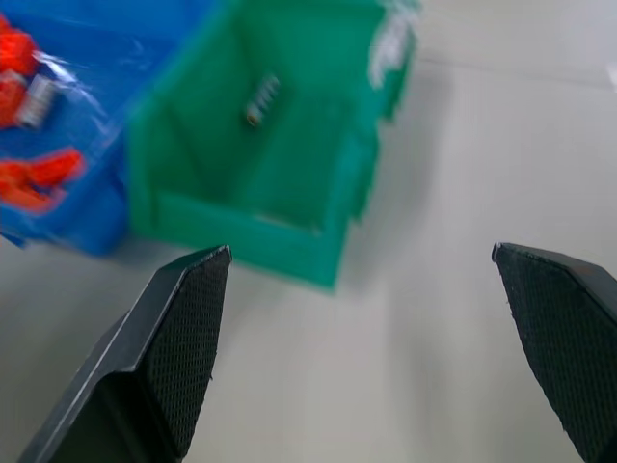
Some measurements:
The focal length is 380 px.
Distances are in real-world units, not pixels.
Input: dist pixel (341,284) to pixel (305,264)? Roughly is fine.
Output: roughly 3cm
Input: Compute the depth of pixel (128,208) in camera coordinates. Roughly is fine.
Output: roughly 23cm
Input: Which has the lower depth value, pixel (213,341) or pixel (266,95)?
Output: pixel (213,341)
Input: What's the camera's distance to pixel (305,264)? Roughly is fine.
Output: roughly 20cm
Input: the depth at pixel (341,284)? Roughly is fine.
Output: roughly 22cm
